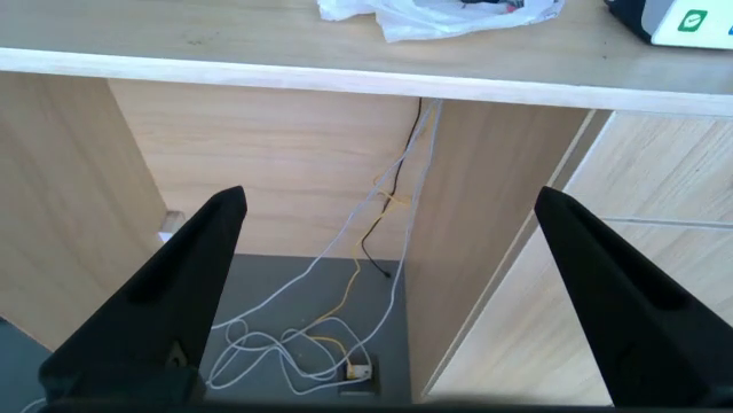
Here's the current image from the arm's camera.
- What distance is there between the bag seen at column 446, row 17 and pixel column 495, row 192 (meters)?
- about 0.289 meters
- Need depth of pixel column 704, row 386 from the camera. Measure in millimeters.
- about 69 millimeters
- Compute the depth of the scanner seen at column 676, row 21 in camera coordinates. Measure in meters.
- about 0.327 meters
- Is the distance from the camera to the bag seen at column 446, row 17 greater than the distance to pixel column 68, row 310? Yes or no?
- no
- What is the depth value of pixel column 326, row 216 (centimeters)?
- about 114.2 centimeters
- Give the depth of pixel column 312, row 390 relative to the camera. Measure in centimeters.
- about 104.3 centimeters
